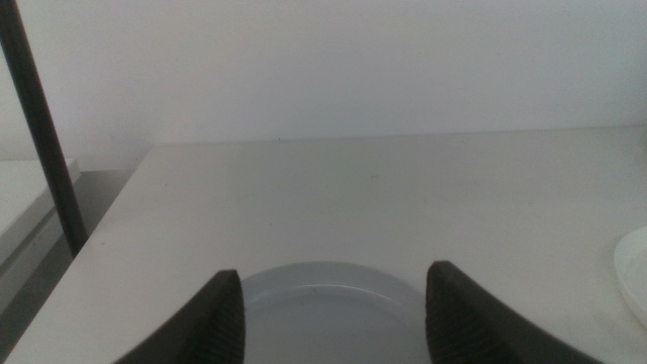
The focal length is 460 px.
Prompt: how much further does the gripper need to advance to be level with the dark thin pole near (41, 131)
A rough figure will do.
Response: 29 cm

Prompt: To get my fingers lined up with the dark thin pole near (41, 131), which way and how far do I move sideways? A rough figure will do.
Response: left by 25 cm

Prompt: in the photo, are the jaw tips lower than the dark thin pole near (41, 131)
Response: yes

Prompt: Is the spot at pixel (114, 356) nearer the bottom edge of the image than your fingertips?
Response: yes

